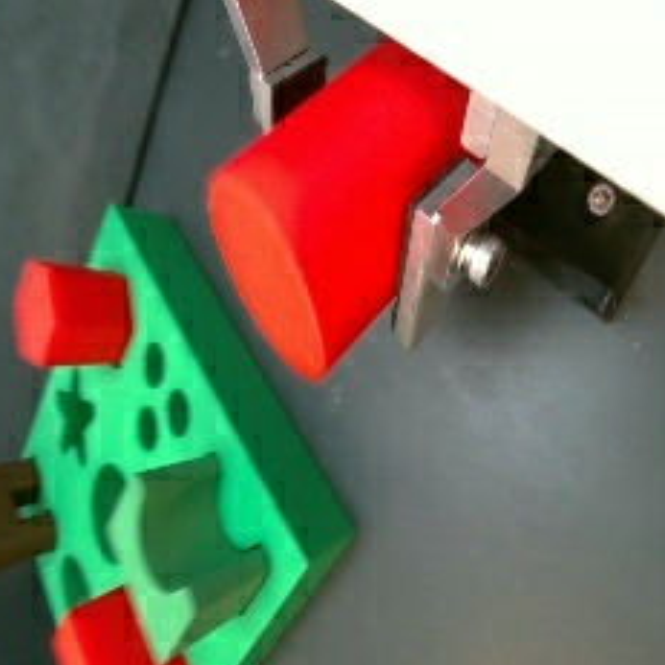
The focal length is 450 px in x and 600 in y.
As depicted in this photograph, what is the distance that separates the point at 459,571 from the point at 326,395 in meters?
0.102

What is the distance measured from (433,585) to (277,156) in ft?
0.635

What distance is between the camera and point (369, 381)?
25.7cm

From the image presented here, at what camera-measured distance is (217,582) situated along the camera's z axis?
0.204 meters

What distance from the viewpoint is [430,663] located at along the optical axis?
23.5cm

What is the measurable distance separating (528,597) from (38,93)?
0.410m

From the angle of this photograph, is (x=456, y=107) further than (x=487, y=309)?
No

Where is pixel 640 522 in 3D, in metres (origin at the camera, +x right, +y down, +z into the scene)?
(0.128, 0.060, 0.188)

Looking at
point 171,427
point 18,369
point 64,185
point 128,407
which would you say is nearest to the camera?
point 171,427

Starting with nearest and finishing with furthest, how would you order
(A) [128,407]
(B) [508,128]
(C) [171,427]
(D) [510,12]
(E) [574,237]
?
(D) [510,12] < (B) [508,128] < (E) [574,237] < (C) [171,427] < (A) [128,407]

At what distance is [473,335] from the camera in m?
0.226

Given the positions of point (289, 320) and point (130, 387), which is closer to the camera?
point (289, 320)

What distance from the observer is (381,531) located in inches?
9.90

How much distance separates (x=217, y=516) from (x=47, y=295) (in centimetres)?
13.7

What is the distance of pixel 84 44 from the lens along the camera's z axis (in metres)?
0.333

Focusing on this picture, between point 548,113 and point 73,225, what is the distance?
394mm

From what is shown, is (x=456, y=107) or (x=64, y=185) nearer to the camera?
(x=456, y=107)

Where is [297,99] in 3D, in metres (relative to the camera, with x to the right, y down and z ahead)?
(-0.011, -0.056, 0.145)

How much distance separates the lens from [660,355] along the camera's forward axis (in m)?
0.185

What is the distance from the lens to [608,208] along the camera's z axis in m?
0.185

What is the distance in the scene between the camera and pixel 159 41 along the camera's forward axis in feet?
1.121

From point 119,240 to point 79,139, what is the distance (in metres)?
0.099

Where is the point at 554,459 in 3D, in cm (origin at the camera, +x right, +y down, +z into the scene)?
(10.1, 4.3, 20.6)
